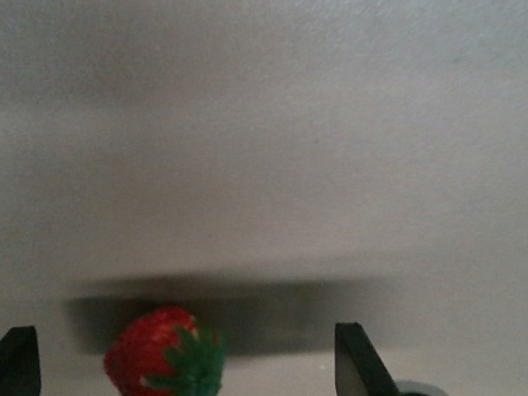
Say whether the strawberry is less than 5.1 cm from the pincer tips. yep
